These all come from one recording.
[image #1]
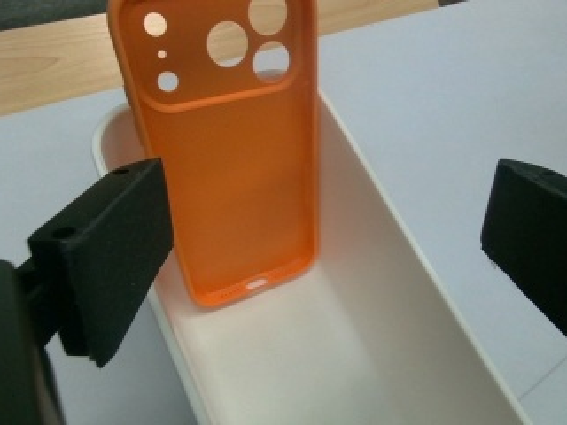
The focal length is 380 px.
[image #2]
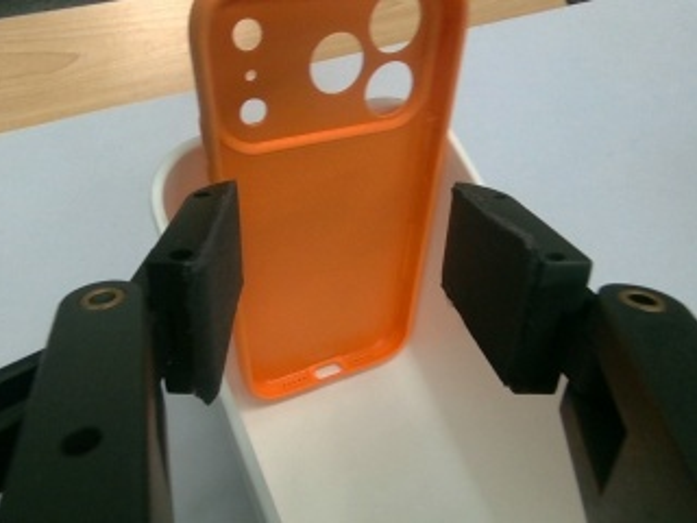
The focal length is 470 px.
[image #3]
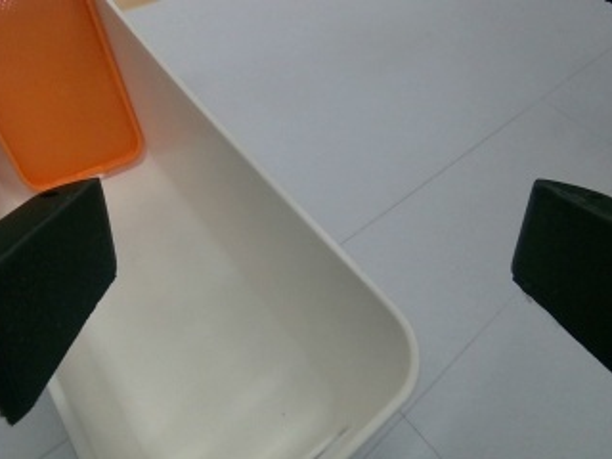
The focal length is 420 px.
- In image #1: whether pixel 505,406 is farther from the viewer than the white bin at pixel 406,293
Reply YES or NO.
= NO.
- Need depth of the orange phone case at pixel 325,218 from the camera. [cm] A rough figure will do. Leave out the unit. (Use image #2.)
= 16
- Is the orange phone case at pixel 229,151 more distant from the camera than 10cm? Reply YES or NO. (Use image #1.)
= YES.
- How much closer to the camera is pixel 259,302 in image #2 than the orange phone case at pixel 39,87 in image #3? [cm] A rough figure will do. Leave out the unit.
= 6
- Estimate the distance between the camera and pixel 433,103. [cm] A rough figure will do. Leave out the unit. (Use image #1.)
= 31
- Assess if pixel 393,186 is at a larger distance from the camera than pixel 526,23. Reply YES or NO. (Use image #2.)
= NO.
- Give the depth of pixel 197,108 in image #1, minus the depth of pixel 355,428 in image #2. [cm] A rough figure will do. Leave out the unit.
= -5
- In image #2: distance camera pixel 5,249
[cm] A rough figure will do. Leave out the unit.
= 19
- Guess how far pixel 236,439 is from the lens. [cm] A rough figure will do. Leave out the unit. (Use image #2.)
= 10
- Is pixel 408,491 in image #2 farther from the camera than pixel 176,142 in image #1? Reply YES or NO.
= YES.
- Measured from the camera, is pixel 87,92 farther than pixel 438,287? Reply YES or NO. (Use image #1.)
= YES.
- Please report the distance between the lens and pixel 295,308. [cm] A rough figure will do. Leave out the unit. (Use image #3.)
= 20
